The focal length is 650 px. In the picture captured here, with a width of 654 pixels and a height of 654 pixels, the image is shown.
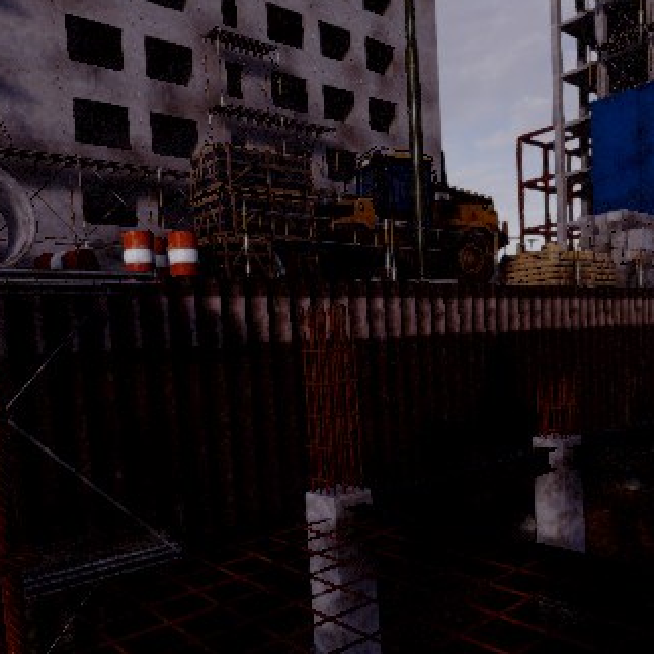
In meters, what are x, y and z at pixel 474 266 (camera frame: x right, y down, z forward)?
(4.61, -1.80, 20.02)

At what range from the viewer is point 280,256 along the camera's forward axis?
14.0 metres

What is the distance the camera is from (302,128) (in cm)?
4257

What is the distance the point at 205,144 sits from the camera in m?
37.9

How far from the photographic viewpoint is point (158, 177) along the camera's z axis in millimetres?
35295

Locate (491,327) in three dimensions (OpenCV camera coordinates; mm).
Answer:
(4317, 48, 16748)

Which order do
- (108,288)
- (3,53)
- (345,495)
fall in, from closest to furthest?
(345,495), (108,288), (3,53)

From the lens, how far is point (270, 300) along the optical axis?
12777 millimetres

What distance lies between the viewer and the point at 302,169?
14437mm

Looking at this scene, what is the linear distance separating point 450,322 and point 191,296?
6.88 meters

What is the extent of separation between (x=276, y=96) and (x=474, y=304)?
35556 mm

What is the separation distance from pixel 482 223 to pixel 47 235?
22.8 m

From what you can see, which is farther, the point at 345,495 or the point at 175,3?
the point at 175,3

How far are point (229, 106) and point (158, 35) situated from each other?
5.04 metres

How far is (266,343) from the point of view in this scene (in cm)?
1248

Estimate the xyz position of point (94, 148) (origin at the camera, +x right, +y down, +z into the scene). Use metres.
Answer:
(-11.75, -8.89, 35.14)

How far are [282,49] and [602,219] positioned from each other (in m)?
26.0

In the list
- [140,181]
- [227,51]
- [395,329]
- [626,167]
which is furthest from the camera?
[626,167]

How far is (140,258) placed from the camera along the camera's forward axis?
12119 mm

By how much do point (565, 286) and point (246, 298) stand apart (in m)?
10.8

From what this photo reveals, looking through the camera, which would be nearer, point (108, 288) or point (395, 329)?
point (108, 288)

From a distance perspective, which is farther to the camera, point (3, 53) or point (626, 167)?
point (626, 167)

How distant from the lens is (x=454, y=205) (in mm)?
20746
